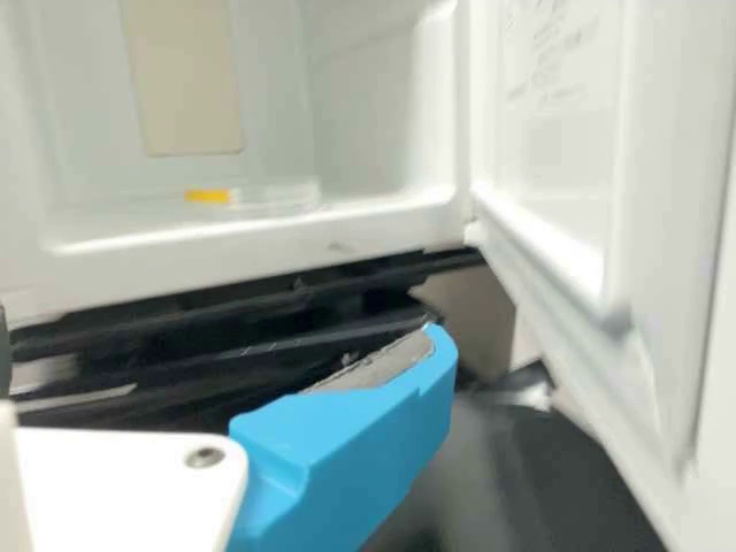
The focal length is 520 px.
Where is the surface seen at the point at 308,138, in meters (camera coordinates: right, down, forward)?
(-0.065, -0.151, 0.572)

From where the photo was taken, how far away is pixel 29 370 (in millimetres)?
296

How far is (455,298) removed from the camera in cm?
38.6

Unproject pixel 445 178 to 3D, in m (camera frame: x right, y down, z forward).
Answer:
(0.055, -0.068, 0.366)

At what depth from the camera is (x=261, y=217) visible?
12.89 inches

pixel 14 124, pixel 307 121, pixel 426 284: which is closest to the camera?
pixel 14 124

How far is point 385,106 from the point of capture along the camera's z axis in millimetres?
426

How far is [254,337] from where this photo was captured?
1.086 ft

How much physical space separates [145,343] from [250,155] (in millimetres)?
297

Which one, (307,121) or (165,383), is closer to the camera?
(165,383)

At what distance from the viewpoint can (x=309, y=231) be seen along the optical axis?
32.7 centimetres

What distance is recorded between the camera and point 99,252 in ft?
0.945

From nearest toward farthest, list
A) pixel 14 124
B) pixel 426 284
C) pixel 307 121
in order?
pixel 14 124
pixel 426 284
pixel 307 121

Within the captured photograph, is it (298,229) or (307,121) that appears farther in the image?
(307,121)

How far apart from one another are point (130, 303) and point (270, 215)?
97 mm

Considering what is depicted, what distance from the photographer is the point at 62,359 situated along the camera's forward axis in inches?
11.88

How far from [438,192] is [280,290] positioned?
13.2 centimetres

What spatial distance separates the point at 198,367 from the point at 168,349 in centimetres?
2.4

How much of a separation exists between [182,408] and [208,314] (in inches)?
2.37

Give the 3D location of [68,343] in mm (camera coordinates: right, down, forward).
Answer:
(-163, 37, 284)

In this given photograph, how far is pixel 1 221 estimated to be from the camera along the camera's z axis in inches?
10.44

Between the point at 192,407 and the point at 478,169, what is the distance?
24.0cm
